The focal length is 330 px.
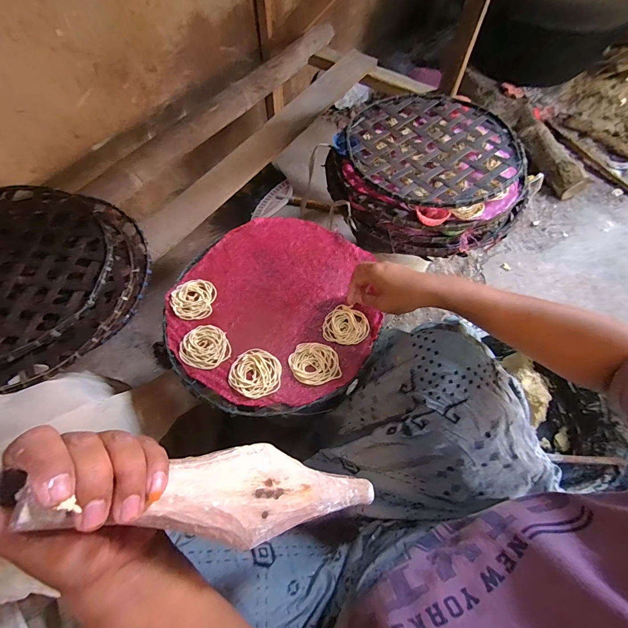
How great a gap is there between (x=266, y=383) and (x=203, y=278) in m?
0.227

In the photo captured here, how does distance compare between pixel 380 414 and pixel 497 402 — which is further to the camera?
pixel 380 414

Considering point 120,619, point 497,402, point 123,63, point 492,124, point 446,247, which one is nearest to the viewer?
point 120,619

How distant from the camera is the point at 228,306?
542 mm

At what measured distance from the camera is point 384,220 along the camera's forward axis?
65.9 cm

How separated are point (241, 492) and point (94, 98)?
1.018m

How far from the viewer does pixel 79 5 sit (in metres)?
0.712

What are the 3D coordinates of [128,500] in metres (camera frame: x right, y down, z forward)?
(-0.099, 0.100, 0.176)

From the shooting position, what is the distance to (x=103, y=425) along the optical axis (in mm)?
476

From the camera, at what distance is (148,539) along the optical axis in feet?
0.722

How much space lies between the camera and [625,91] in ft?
4.206

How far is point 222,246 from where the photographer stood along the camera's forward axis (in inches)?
23.74

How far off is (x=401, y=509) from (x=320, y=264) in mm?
397

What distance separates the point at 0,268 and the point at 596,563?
33.07 inches

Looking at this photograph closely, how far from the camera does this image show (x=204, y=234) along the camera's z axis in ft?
3.635

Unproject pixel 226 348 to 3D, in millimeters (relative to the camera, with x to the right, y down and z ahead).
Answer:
(-133, 53, 501)

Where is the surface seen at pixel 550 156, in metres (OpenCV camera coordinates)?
(0.853, -0.568, 1.187)

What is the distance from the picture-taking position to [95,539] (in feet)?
0.606

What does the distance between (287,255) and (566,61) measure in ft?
4.463

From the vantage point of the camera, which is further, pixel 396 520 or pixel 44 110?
pixel 44 110

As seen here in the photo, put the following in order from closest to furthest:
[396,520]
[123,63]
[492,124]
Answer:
[396,520]
[492,124]
[123,63]

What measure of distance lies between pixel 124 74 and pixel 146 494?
105.1cm

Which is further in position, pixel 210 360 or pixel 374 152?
pixel 374 152
